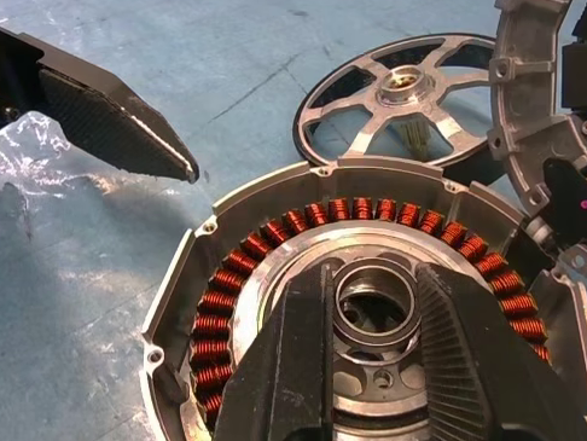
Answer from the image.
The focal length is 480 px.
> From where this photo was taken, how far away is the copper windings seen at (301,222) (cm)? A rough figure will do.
Around 12 cm.
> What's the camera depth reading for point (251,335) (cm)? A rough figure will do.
Around 10 cm.
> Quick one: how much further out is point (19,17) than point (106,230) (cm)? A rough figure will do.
Around 11 cm.
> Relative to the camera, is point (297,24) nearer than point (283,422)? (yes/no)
No.
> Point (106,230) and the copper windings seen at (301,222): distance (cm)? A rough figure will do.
Around 8 cm.
